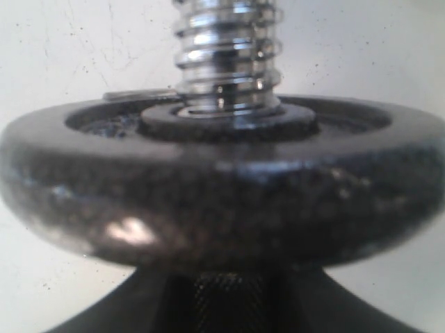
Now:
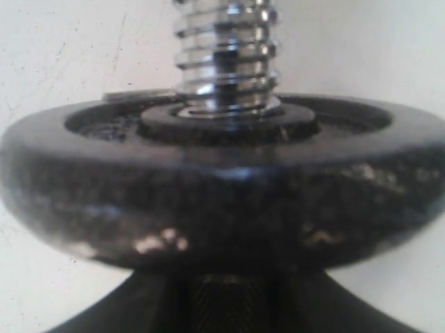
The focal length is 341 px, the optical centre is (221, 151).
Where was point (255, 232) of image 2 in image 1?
on the gripper
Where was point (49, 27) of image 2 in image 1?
out of view
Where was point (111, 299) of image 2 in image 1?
on the gripper
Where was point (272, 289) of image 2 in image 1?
on the gripper
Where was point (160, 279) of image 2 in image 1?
on the gripper
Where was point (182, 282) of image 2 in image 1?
on the gripper
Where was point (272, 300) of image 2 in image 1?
on the gripper
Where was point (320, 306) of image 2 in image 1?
on the gripper
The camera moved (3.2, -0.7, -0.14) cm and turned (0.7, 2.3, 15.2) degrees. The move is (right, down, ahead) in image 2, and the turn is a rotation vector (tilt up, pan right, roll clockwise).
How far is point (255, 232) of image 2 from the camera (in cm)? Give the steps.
Same point in image 1: it moves with the camera, so can't triangulate
Estimated depth: about 6.0 cm
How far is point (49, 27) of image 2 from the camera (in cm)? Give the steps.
Same point in image 1: out of view, so can't triangulate
Estimated depth: about 13.1 cm
